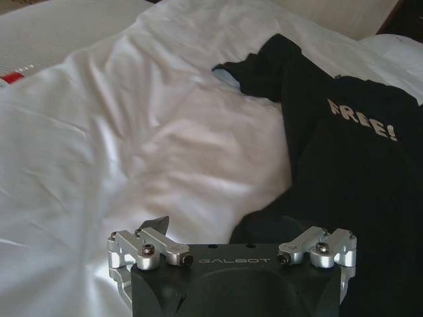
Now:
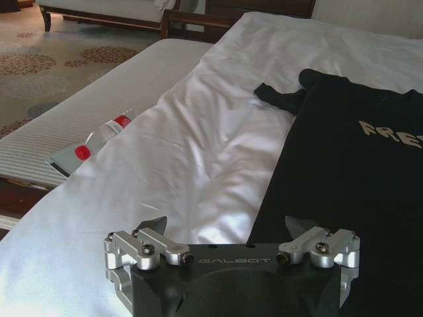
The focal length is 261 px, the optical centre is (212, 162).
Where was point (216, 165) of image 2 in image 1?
[139, 159]
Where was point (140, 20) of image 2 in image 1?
out of view
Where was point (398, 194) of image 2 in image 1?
[354, 211]
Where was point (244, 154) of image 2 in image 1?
[178, 148]
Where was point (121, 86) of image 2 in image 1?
[28, 35]
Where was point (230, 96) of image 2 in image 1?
[167, 68]
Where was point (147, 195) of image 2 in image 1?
[2, 216]
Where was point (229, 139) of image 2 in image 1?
[160, 123]
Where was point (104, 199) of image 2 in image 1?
out of view
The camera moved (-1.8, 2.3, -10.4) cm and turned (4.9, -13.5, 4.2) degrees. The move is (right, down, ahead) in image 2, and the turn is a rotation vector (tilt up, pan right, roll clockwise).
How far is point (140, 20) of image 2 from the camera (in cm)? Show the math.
In image 1: out of view, so can't triangulate
Estimated depth ≈ 278.8 cm
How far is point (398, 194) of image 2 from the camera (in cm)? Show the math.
In image 1: (354, 211)
Lens distortion: small
Corrected for the turn = (354, 211) rotated by (-4.9, 13.5, -4.2) degrees = (457, 231)
Parallax in x = 457 - 398 = 59 px
Pixels from centre = 457 - 212 = 245 px
Depth = (focal length * move right - pixels from centre * move ahead) / parallax = (261 * (-1.8) - 245 * (-10.4)) / 59 = (-469.8 - (-2548)) / 59 = 2078.2 / 59 = 35.2 cm
